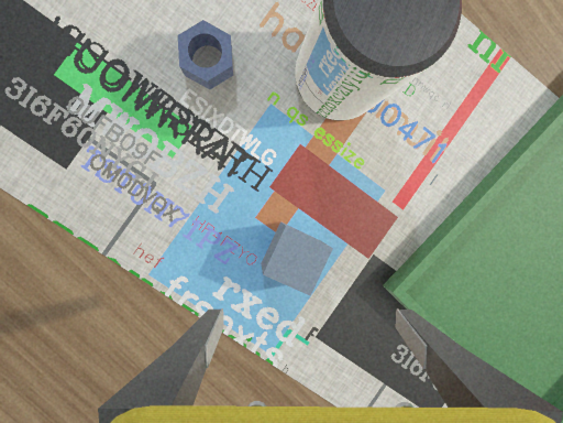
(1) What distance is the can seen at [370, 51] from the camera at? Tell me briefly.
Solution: The depth is 166 millimeters.
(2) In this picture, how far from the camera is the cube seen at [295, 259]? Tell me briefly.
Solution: That's 240 millimeters.
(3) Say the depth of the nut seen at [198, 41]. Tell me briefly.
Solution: Roughly 252 millimeters.
